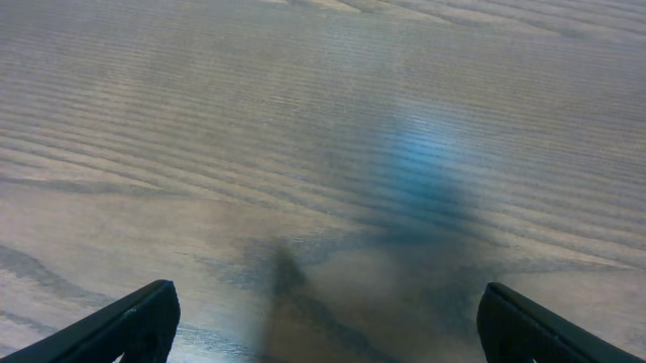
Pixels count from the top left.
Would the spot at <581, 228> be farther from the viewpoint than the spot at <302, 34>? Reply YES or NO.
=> NO
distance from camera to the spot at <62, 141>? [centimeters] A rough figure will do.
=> 21 cm from the camera.
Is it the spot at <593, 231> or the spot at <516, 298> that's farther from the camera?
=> I think the spot at <593, 231>.
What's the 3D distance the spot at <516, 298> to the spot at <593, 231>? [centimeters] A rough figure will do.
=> That's roughly 15 cm.
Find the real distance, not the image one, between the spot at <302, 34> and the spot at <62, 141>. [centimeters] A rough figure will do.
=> I'd say 18 cm.
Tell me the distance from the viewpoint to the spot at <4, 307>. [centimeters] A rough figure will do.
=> Somewhere near 17 cm.
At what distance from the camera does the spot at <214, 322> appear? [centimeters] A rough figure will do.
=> Roughly 17 cm from the viewpoint.
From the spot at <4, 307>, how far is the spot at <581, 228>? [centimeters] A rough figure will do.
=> About 32 cm apart.
